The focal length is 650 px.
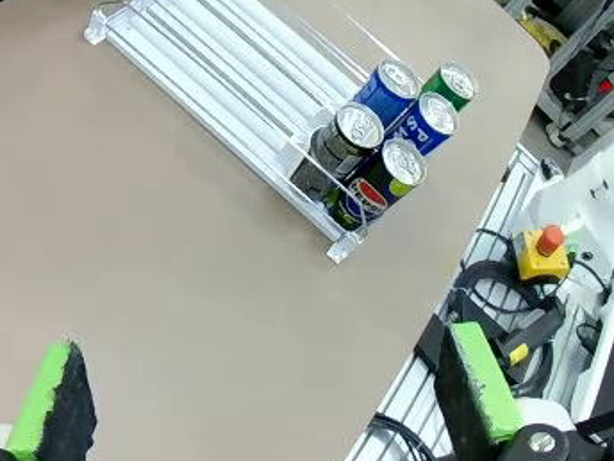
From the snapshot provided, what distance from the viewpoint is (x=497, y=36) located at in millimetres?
1071

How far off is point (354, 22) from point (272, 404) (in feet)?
1.831

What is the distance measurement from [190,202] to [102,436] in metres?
0.249

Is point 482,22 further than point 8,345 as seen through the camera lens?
Yes

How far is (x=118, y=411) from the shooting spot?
1.708 ft

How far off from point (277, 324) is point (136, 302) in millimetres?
140

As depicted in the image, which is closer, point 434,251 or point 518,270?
point 434,251

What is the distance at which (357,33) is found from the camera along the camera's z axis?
0.886 metres

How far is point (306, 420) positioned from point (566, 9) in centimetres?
259.5

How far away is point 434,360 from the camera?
2.865ft

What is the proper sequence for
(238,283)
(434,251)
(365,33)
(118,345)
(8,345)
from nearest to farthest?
(8,345) < (118,345) < (238,283) < (434,251) < (365,33)

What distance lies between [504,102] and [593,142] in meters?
1.889

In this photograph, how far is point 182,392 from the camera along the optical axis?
55.6 centimetres

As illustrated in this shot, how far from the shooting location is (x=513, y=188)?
3.696 ft

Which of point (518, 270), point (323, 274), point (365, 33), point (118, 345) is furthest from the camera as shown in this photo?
point (518, 270)

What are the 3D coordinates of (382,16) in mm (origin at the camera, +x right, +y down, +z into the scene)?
(120, -316, 932)

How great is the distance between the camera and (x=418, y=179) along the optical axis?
622 millimetres

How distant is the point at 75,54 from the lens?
2.130 ft

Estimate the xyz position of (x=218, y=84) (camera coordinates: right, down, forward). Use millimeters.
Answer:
(-99, -165, 717)

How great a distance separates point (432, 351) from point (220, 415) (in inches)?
15.88

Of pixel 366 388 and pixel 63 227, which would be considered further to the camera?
pixel 366 388

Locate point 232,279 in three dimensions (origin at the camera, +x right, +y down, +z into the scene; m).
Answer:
(-0.071, 0.048, 0.627)

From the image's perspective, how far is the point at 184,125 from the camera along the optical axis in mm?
676
